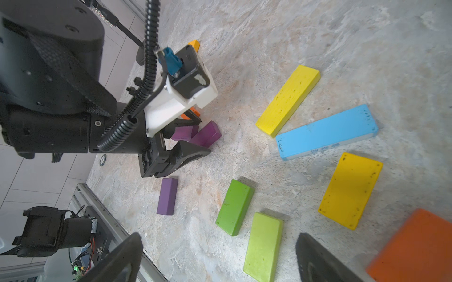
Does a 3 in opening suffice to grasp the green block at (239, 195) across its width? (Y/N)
Y

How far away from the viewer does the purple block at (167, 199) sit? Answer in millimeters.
280 mm

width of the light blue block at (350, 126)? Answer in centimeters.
3.0 cm

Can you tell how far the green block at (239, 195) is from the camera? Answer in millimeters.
202 mm

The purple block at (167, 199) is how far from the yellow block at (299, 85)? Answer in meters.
0.260 m

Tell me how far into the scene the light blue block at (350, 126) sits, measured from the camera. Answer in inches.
6.1 in

